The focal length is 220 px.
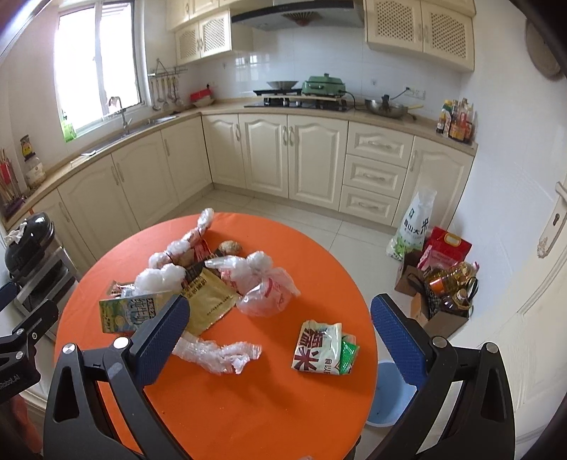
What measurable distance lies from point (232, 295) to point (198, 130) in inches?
65.66

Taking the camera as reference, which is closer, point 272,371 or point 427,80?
point 272,371

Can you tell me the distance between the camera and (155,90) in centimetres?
149.6

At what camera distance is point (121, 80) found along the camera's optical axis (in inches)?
47.29

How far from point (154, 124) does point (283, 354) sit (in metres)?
1.716

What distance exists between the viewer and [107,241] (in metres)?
1.127

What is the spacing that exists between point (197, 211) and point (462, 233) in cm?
187.8

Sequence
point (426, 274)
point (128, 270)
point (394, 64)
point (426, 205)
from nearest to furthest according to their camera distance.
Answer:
point (128, 270) < point (426, 274) < point (426, 205) < point (394, 64)

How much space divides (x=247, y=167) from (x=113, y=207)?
1042 millimetres

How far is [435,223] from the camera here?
115.1 centimetres

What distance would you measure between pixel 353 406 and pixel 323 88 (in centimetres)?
144.1

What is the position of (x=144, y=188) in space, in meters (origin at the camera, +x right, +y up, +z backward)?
(-0.933, 0.308, -1.304)

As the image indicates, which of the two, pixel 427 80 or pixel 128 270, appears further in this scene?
pixel 427 80

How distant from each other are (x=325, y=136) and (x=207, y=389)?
4.358 ft

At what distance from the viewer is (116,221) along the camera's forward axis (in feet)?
3.833

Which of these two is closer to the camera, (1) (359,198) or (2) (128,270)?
(2) (128,270)

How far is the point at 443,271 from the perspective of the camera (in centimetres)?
74.4

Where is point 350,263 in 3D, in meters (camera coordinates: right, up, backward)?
(0.429, -0.183, -1.235)

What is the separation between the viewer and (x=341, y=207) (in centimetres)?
146.8

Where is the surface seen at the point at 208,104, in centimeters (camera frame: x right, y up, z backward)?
(-71.5, 132.0, -188.2)

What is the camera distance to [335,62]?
127.5 centimetres

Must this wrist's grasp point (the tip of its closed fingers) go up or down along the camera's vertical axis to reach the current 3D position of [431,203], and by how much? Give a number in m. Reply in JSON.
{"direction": "up", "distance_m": 0.186}

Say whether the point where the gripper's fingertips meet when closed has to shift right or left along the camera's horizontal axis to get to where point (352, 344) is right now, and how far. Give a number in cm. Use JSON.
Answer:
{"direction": "right", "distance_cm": 8.8}

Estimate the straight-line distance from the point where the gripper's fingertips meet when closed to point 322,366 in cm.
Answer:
14.4

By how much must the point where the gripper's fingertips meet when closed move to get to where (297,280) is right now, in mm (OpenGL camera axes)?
(29, -36, -197)

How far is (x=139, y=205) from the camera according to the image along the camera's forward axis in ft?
4.275

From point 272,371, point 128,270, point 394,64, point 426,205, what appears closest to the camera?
point 272,371
